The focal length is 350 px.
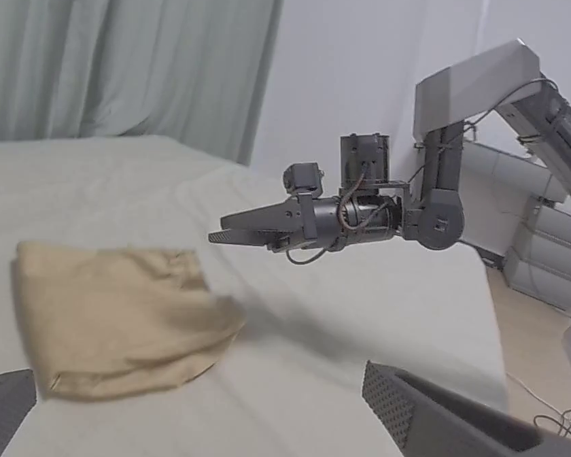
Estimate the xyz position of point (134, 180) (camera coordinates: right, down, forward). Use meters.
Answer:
(-0.408, -0.130, 0.894)

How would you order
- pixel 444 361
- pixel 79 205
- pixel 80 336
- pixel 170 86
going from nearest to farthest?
pixel 80 336
pixel 444 361
pixel 79 205
pixel 170 86

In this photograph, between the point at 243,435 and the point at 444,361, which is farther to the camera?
the point at 444,361

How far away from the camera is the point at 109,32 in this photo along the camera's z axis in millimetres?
1142

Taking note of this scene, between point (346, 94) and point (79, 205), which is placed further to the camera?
point (346, 94)

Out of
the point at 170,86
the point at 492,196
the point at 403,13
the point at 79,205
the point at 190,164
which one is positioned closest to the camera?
the point at 79,205

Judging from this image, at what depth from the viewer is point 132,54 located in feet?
4.131

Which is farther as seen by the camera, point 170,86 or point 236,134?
point 236,134

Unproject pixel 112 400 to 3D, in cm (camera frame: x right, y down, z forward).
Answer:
(-15.6, 16.9, 29.2)

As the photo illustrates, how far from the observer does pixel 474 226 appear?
2600 millimetres

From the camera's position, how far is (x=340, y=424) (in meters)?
0.366

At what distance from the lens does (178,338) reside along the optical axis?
0.354 metres

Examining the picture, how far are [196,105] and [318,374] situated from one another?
1.636 meters

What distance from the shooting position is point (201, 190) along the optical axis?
0.970 meters

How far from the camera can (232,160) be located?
224.1cm

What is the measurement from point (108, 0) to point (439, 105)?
1316 millimetres

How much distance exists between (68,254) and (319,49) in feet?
6.952

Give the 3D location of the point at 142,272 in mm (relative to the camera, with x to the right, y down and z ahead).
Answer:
(-192, 63, 454)

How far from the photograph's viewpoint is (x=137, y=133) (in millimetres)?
1496

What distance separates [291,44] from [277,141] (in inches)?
25.22

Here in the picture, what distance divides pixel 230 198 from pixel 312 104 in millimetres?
1493

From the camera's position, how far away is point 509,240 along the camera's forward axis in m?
2.608

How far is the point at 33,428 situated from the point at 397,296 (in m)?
0.625
